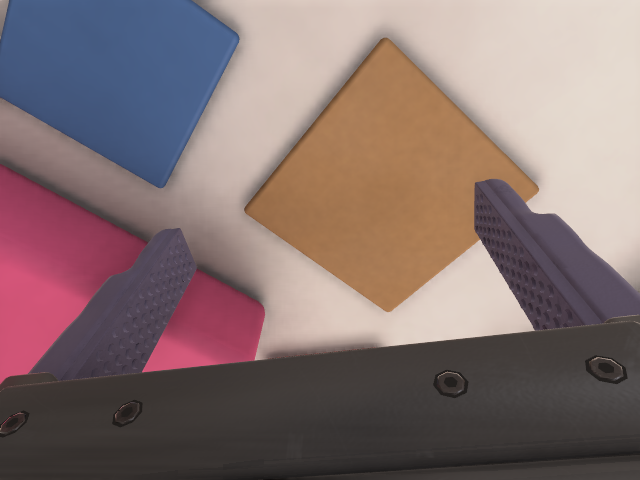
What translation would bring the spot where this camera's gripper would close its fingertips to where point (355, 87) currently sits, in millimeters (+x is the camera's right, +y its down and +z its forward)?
(13, -58, 9)

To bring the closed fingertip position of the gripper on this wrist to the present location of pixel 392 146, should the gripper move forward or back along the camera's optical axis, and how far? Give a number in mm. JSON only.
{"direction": "forward", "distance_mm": 20}

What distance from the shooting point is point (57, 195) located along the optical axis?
0.192 meters

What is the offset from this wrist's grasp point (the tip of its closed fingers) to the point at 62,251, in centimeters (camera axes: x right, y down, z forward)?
(-11.3, 1.0, 1.7)

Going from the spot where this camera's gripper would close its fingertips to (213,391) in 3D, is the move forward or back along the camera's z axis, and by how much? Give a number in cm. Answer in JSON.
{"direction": "back", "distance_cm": 8.9}

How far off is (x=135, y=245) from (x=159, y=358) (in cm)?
5.7

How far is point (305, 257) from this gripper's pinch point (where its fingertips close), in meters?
0.061

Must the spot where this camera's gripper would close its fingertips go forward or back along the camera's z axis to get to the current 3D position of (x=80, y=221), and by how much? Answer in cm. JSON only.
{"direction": "forward", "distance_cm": 3.5}

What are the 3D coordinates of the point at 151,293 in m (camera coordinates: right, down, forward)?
(-0.054, 0.017, 0.127)

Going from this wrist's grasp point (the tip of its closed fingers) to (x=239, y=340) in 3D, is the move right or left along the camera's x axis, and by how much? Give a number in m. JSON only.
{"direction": "left", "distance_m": 0.041}

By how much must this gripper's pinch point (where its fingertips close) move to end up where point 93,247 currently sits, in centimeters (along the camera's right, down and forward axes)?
(-10.6, 0.8, 2.8)

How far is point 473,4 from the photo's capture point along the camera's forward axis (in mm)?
149

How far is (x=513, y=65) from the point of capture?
0.159 m

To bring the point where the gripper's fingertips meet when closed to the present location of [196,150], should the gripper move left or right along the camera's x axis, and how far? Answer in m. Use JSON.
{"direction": "left", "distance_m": 0.059}

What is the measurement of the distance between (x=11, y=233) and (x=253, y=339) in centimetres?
11.3

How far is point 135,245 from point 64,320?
0.148 ft

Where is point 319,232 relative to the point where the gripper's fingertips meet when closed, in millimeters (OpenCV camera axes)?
(-2, 1, 44)

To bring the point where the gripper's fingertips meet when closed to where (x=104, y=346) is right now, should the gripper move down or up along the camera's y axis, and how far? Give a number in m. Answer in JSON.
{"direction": "down", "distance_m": 0.033}

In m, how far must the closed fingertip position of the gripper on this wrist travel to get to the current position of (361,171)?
0.041

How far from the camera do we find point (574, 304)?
0.271ft
